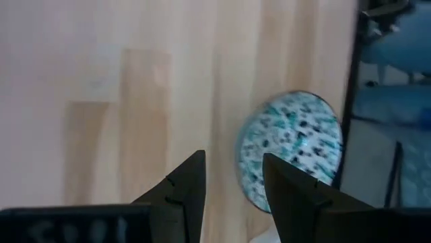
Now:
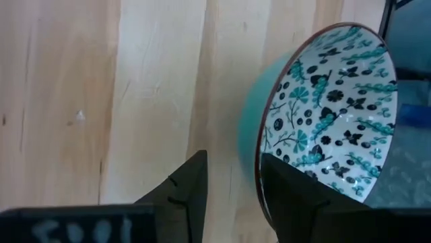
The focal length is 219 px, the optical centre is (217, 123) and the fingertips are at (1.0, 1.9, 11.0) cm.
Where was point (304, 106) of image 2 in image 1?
[283, 131]
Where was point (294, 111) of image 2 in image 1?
[276, 134]
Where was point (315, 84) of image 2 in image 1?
[288, 116]
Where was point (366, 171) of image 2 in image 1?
[325, 174]
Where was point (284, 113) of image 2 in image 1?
[269, 136]
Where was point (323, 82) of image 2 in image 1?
[294, 115]
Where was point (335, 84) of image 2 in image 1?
[302, 117]
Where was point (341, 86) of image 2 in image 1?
[305, 118]
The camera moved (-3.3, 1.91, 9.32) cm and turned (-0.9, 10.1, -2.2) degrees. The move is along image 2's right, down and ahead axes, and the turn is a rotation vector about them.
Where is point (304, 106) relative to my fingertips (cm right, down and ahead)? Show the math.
In image 1: (283, 131)
Lens distortion: small
Corrected for the turn = (283, 131) rotated by (0.9, -10.1, 2.2) degrees = (242, 129)
Shift in x = 242 - 304 = -62 px
Pixels from centre = 242 - 217 = 25 px
Depth = (focal length * move right - pixels from centre * move ahead) / shift = (219 * (-3.3) - 25 * 9.32) / (-62) = (-722.7 - 233) / (-62) = -955.7 / (-62) = 15.4 cm
Right of the camera = (x - centre x) * depth / focal length = (304 - 217) * 15.4 / 219 = 6.1 cm
Down from the camera = (y - centre y) * depth / focal length = (106 - 123) * 15.4 / 219 = -1.2 cm
Offset = (right, down, depth) - fingertips = (6.1, -1.2, 15.4) - (1.0, 1.9, 11.0) = (5.1, -3.1, 4.4) cm
Would the fingertips close on that exact spot? no
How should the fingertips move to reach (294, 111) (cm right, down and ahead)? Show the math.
In image 1: (276, 134)
Lens distortion: small
Corrected for the turn = (276, 134) rotated by (0.9, -10.1, 2.2) degrees = (236, 132)
Shift in x = 236 - 294 = -58 px
Pixels from centre = 236 - 217 = 19 px
Depth = (focal length * move right - pixels from centre * move ahead) / shift = (219 * (-3.3) - 19 * 9.32) / (-58) = (-722.7 - 177.08) / (-58) = -899.78 / (-58) = 15.5 cm
Right of the camera = (x - centre x) * depth / focal length = (294 - 217) * 15.5 / 219 = 5.4 cm
Down from the camera = (y - centre y) * depth / focal length = (111 - 123) * 15.5 / 219 = -0.8 cm
Offset = (right, down, depth) - fingertips = (5.4, -0.8, 15.5) - (1.0, 1.9, 11.0) = (4.4, -2.7, 4.5) cm
Would the fingertips close on that exact spot? no
